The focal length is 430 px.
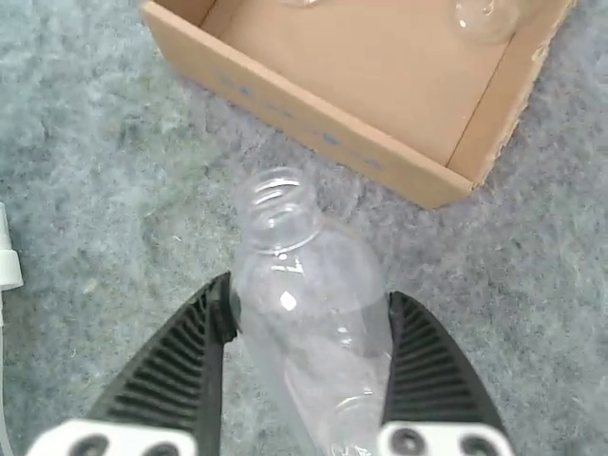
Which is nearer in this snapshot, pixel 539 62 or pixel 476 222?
pixel 539 62

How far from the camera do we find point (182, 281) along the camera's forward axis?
0.709 feet

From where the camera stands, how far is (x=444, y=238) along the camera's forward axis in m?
0.229

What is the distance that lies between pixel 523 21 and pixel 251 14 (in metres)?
0.152

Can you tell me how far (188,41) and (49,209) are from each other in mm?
111

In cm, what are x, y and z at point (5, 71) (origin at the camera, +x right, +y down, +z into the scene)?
(-16.4, -8.3, 22.6)

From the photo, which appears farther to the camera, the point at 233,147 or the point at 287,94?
the point at 233,147

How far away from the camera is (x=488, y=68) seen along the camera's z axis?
0.801ft

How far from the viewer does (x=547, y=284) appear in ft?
0.751

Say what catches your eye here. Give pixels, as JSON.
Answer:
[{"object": "uncapped clear bottle", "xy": [306, 271]}]

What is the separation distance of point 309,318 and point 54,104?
19.2 cm

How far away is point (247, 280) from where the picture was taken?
0.414 ft

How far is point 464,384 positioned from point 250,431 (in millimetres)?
148

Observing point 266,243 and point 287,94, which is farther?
point 287,94

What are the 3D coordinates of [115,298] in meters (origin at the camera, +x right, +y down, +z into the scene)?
(-0.098, 0.035, 0.213)

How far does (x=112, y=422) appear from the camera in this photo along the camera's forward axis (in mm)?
78

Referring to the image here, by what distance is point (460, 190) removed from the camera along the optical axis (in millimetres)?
177

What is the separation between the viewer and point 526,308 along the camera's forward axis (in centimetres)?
22.6
